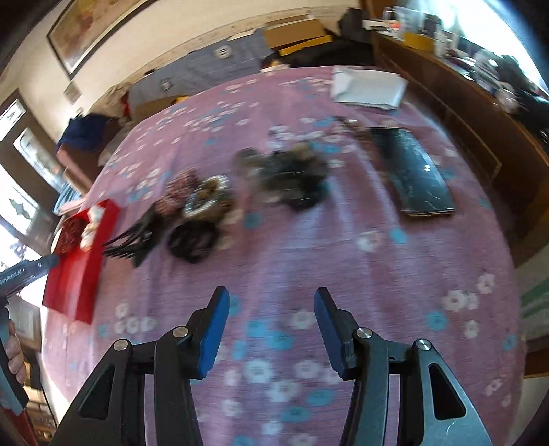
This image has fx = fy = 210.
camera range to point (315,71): 42 cm
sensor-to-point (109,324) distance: 22 cm
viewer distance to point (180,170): 33 cm
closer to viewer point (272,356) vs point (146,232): point (272,356)
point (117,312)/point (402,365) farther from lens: point (117,312)
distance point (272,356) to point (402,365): 13 cm
